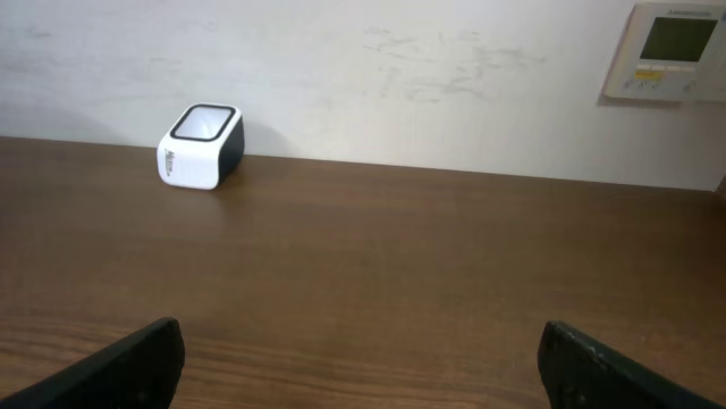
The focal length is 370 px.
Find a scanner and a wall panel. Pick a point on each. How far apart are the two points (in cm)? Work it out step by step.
Scanner: at (201, 145), depth ~ 49.9 cm
Wall panel: at (675, 49), depth ~ 51.3 cm
Gap across the image ~ 67.4 cm
Depth gap = 51.3 - 49.9 = 1.4 cm
Total distance = sqrt(gap across the image**2 + depth gap**2) = sqrt(67.4**2 + 1.4**2) = 67.4 cm
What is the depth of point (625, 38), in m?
0.510
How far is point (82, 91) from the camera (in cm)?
61.0
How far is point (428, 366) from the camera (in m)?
0.289
